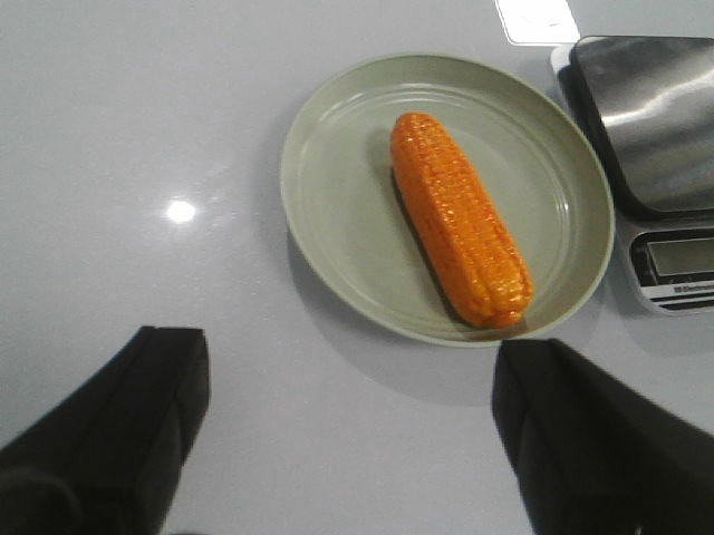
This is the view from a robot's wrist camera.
Tell me the distance from the viewpoint to the surface at <491, 76>. (in centimeters)
Answer:
36.3 cm
Tell me the distance from the viewpoint to the surface at <35, 59>. (in centimeters)
Answer:
34.5 cm
Tell me the distance from the viewpoint to the surface at <242, 186>. (in centimeters)
Answer:
32.5 cm
Tell me the distance from the viewpoint to the surface at <523, 211>. (in centimeters)
Answer:
34.0 cm
Tell me the distance from the viewpoint to the surface at <654, 139>. (in centimeters)
Answer:
34.3 cm
Tell me the distance from the viewpoint to the surface at <568, 331>. (in centimeters)
Answer:
31.8 cm
